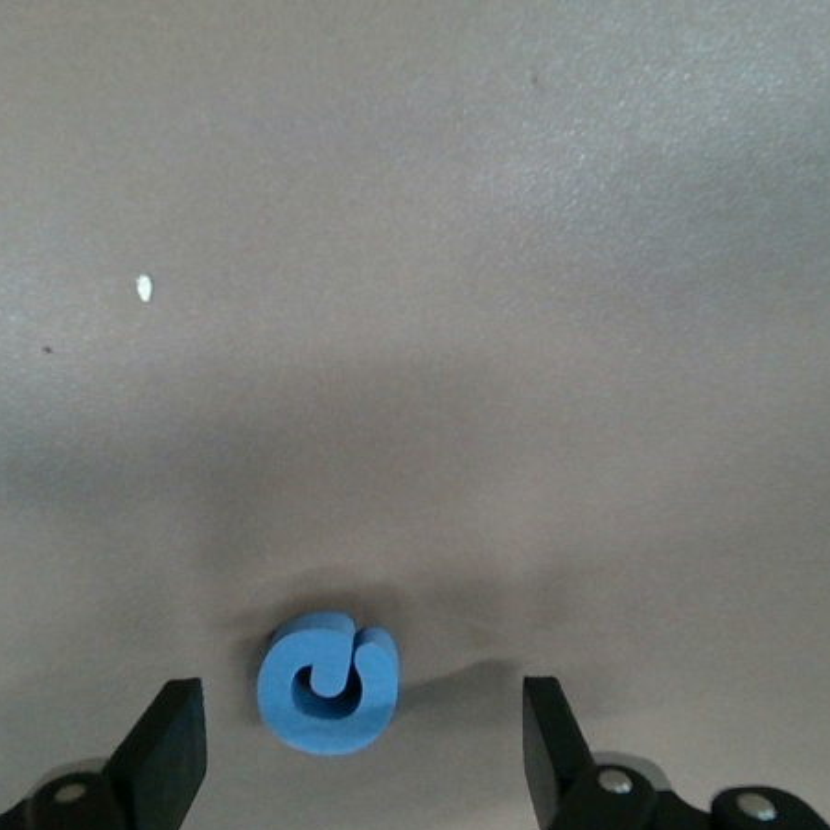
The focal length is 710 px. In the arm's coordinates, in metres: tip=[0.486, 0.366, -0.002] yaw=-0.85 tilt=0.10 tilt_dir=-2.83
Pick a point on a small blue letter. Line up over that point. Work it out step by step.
Small blue letter: pixel (326, 685)
Where the gripper would land: (362, 703)
Gap right in the picture ~ -0.008 m
Gap up in the picture ~ 0.007 m
Picture right, in the arm's axes = (cos(yaw), sin(yaw)) = (cos(-0.85), sin(-0.85)) = (0.660, -0.751)
Picture up, in the arm's axes = (-sin(yaw), cos(yaw)) = (0.751, 0.660)
Move = gap right * picture right + gap up * picture up = -0.008 * (0.660, -0.751) + 0.007 * (0.751, 0.660) = (0.000, 0.011) m
Target = tip + move = (0.486, 0.366) + (0.000, 0.011) = (0.486, 0.377) m
Distance to move = sqrt(0.000**2 + 0.011**2) = 0.011 m
Lined up before the move (within 0.02 m)? 0.011 < 0.02, so yes
